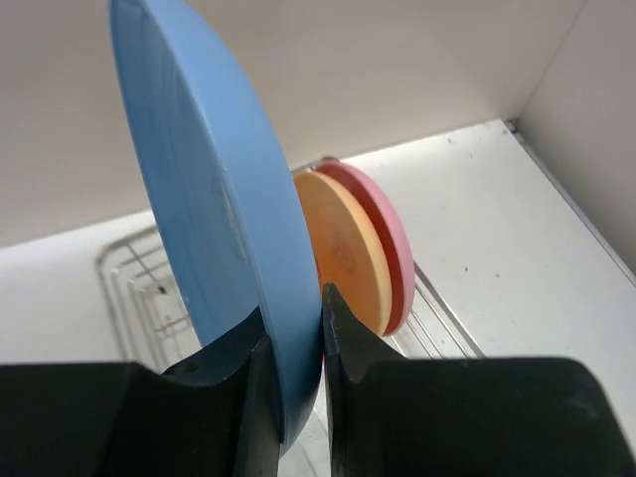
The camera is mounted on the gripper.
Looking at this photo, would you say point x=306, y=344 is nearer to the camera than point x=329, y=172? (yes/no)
Yes.
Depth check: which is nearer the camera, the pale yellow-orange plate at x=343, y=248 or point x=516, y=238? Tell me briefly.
The pale yellow-orange plate at x=343, y=248 is in front.
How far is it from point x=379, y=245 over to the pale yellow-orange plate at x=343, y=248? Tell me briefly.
roughly 4.5 cm
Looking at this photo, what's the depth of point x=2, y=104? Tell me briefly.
Depth: 40.5 cm.
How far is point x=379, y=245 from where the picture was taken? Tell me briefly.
33.0 cm.
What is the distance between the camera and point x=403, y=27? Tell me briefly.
Close to 48.3 cm.
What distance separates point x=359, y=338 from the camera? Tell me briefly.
9.1 cm.
